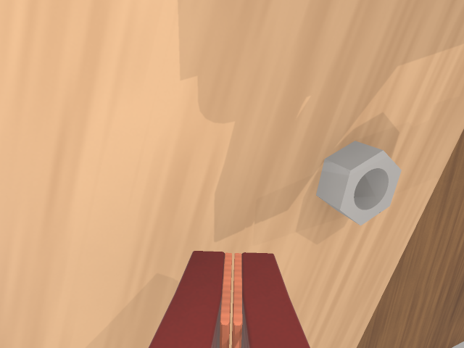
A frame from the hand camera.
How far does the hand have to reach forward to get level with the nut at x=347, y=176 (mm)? 25mm
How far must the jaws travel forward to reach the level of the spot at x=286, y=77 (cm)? 2.9cm
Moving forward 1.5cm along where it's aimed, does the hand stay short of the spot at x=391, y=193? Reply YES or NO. YES
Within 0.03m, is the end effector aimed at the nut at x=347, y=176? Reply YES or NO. NO
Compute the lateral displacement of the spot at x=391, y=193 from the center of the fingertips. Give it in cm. 6.0cm to the right
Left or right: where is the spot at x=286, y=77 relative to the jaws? right
